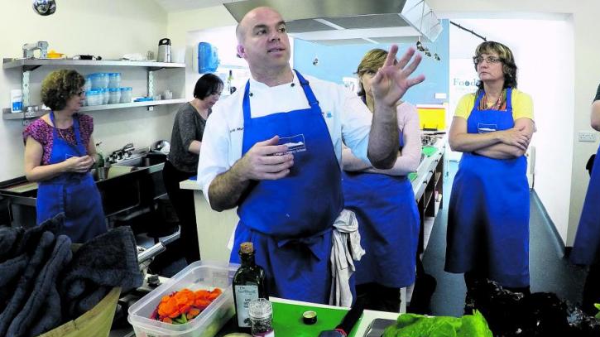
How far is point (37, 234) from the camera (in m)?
0.720
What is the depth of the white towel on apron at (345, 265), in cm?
172.4
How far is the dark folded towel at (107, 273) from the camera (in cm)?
69.6
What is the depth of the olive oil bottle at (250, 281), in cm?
114.7
